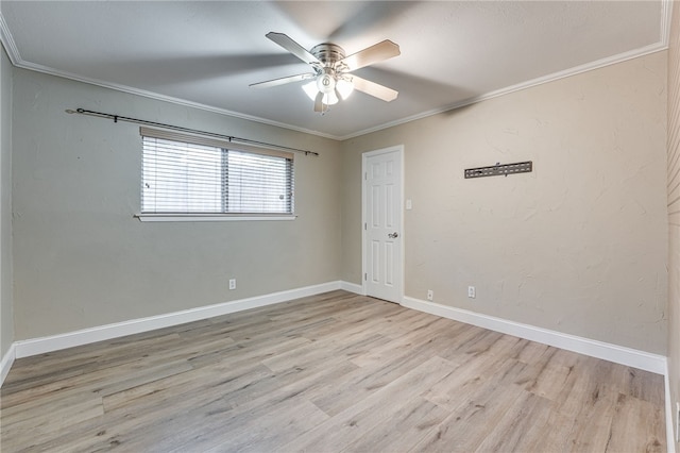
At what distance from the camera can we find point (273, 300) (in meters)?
4.11

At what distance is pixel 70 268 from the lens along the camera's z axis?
8.96ft

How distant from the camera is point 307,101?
3.31 m

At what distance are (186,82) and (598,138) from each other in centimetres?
368

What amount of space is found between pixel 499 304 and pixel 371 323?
136cm

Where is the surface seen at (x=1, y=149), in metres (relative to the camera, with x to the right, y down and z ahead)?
(-2.48, -0.56, 2.20)

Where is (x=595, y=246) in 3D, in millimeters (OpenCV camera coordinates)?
(2156, 166, 2533)

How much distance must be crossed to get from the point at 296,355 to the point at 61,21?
2.91 metres

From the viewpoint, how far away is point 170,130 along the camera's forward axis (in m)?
3.25

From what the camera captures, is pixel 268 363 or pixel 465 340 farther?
pixel 465 340

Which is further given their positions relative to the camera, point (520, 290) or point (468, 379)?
point (520, 290)

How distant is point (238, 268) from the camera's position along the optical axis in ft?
12.5

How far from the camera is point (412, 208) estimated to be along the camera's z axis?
3.91 m

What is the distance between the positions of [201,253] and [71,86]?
76.5 inches

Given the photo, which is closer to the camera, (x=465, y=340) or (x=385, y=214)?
(x=465, y=340)

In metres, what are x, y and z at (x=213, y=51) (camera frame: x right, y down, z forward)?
(-0.97, -1.34, 2.30)

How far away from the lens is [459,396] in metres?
2.01

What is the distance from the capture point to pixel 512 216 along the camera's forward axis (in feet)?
9.92

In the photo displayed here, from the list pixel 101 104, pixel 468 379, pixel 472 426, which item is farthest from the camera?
pixel 101 104

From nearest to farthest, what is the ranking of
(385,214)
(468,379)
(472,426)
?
(472,426) → (468,379) → (385,214)

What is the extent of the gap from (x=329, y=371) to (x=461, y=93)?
2926mm

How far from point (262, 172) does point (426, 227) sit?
2262mm

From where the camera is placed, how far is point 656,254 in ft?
7.43
